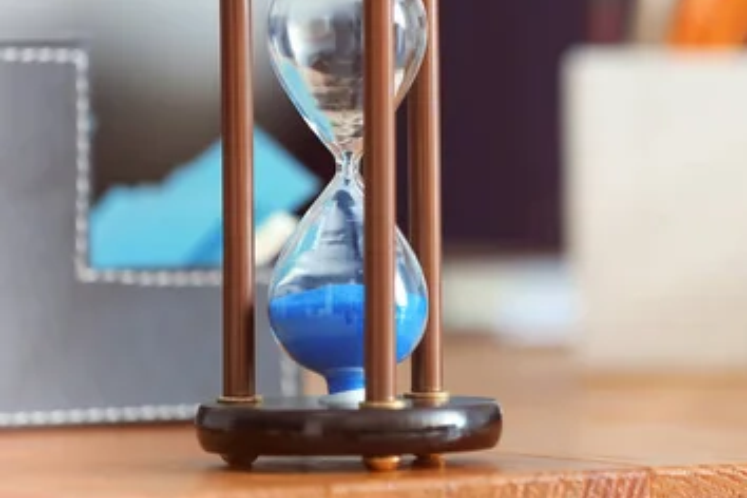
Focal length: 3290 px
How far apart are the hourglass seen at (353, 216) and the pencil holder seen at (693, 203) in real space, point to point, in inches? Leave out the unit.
13.7

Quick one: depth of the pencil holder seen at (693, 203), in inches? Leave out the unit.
43.0

